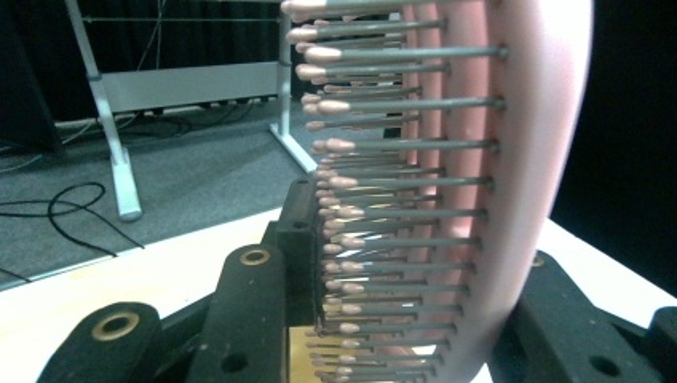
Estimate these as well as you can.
1. I need the depth offset of pixel x=283, y=23 relative to pixel x=486, y=138, please. Roughly is fine. Tell me briefly.
Measured from the camera, pixel x=283, y=23 sits behind pixel x=486, y=138 by 5ft.
2. Which of these is closer to the viewer: pixel x=75, y=55 or pixel x=265, y=107? Answer in a sentence.
Of pixel x=75, y=55 and pixel x=265, y=107, the camera is closer to pixel x=75, y=55.
3. Taking pixel x=521, y=171 as the reference, how far behind it is pixel x=66, y=221 in depth? Roughly is fine. Answer in a sentence.
The distance from the camera to pixel x=66, y=221 minus the distance to pixel x=521, y=171 comes out to 4ft.
4. What's the camera depth reading for pixel x=173, y=80? Roughly is fine. Tell me briefly.
From the lens, pixel x=173, y=80 is about 5ft away.
